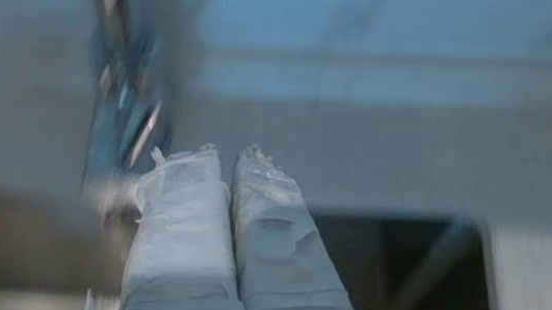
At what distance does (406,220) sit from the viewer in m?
0.50

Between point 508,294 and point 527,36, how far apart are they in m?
0.17

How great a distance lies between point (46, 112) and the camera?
50.3 cm

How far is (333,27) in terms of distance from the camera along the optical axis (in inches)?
18.73

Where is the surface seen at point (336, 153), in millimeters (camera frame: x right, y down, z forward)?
(42, -1, 510)

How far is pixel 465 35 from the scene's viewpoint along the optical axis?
48.2cm

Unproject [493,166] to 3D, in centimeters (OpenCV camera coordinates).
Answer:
(15.2, 1.0, 51.4)

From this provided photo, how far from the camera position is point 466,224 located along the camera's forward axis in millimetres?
497

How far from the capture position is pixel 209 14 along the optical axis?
18.26 inches

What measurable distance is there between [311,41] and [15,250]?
1.009ft

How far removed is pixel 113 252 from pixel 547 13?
0.37 m

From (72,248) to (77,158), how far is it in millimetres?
105

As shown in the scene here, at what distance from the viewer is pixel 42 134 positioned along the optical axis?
0.49 meters

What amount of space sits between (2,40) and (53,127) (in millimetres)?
74

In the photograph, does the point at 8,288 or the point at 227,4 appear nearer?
the point at 227,4

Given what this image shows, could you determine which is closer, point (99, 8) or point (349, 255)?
point (99, 8)

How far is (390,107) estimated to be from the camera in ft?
1.74

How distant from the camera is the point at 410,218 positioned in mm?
499

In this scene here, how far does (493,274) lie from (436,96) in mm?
136

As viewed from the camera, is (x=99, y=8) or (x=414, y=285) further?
(x=414, y=285)

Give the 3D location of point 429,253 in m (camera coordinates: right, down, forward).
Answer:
(0.116, 0.076, 0.539)
